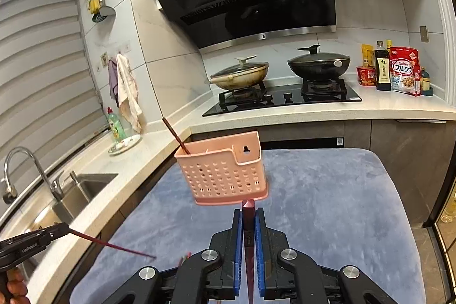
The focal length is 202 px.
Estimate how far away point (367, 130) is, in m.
0.71
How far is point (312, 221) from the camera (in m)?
0.38
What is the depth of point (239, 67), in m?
0.94
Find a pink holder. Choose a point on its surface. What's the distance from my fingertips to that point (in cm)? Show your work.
Where the fingertips would meet: at (251, 221), depth ~ 12.9 cm
Pink holder: at (224, 175), depth ~ 43.7 cm
Ahead = object depth - fingertip depth = 43.7 - 12.9 = 30.8 cm
Right of the fingertips ~ -5.6 cm
Down from the fingertips ~ -1.6 cm
Total distance = sqrt(ahead**2 + right**2 + down**2) = sqrt(30.8**2 + (-5.6)**2 + (-1.6)**2) = 31.3 cm
